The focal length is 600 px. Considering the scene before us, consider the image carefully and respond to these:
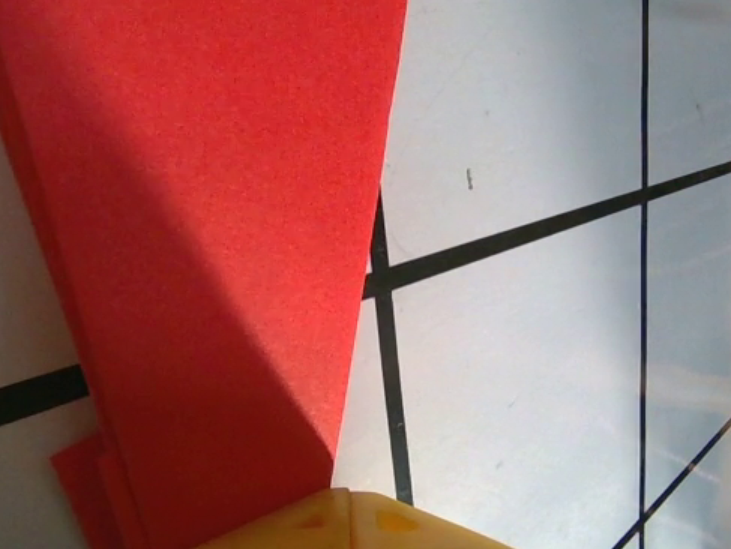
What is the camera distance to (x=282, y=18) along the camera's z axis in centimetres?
7.2

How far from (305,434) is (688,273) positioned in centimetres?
15.6

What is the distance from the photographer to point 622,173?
152 millimetres

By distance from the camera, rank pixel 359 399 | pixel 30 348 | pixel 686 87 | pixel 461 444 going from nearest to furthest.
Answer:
pixel 30 348 < pixel 359 399 < pixel 461 444 < pixel 686 87

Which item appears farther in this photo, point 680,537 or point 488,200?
point 680,537

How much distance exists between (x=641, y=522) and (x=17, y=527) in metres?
0.18

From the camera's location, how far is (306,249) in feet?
0.26

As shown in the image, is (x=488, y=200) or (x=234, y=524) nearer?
(x=234, y=524)

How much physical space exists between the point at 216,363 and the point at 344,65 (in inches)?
1.66

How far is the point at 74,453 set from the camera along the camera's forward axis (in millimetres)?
64

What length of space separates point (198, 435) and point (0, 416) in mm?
22

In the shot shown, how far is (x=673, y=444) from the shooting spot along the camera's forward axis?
0.20m

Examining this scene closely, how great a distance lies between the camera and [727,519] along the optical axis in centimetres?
24.9

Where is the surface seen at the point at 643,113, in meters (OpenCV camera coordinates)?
(0.071, -0.041, 0.158)

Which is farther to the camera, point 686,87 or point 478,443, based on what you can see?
point 686,87

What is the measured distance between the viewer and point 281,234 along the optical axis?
0.08 meters

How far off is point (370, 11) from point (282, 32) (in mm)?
16

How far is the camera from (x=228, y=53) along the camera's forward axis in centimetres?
6.8

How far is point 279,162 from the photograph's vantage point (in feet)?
0.24

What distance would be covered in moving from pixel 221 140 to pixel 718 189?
18.9 centimetres

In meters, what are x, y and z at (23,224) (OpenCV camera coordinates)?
(-0.036, -0.005, 0.060)

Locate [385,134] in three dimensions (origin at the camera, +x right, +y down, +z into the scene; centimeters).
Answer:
(0.3, -2.0, 8.7)

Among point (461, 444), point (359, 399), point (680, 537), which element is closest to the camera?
point (359, 399)
